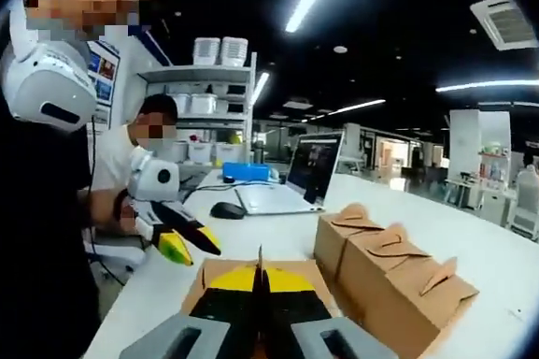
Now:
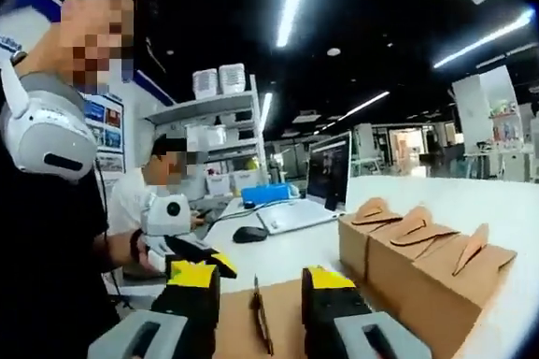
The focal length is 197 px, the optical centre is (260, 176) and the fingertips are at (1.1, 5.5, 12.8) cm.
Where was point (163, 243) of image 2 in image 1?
[150, 210]
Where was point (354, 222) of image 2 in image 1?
[334, 222]
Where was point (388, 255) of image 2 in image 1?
[362, 261]
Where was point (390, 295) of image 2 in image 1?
[358, 298]
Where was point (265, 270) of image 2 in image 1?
[242, 249]
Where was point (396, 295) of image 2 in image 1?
[363, 300]
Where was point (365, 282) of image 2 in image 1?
[335, 281]
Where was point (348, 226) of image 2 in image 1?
[328, 225]
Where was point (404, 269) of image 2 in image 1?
[376, 278]
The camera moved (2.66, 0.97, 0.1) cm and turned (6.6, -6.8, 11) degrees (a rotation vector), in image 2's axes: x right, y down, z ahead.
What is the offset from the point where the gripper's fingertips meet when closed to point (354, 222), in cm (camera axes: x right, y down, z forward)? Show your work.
In image 1: (334, 222)
Lens distortion: too large to triangulate
Depth: about 27.8 cm
Right of the camera: about 14.7 cm
Down from the camera: about 7.2 cm
From the fingertips = (right, down, depth) - fingertips = (14.7, 7.2, 27.8) - (1.1, 5.5, 12.8) = (13.6, 1.7, 15.0) cm
Between the fingers? no
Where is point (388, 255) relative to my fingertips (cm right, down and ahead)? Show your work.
In image 1: (362, 261)
Lens distortion: too large to triangulate
Depth: about 17.8 cm
Right of the camera: about 14.6 cm
Down from the camera: about 9.1 cm
From the fingertips = (right, down, depth) - fingertips = (14.6, 9.1, 17.8) - (1.1, 5.5, 12.8) = (13.5, 3.6, 5.0) cm
Between the fingers? no
